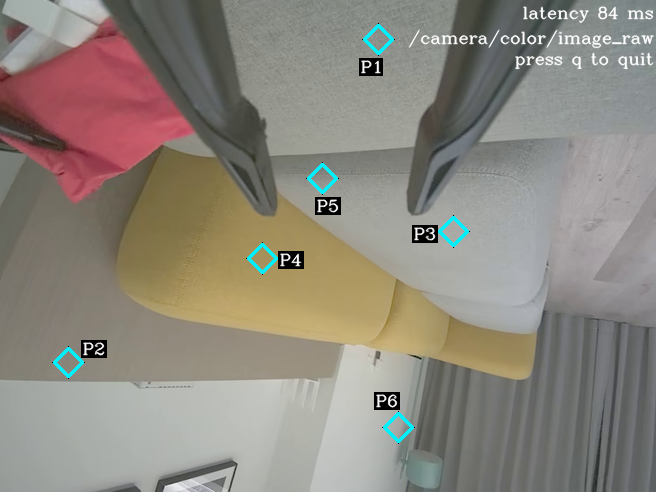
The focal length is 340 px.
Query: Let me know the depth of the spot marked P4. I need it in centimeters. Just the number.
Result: 84.2
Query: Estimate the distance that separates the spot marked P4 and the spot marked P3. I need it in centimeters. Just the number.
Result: 45.9
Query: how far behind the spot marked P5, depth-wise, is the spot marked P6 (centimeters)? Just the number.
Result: 219.5
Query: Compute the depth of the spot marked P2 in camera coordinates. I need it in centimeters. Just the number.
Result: 81.4
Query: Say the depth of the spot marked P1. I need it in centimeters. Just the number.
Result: 23.7
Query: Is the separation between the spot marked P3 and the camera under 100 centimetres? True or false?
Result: True
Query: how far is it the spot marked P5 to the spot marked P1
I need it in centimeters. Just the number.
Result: 40.5
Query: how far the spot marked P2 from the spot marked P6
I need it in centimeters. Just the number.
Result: 267.0
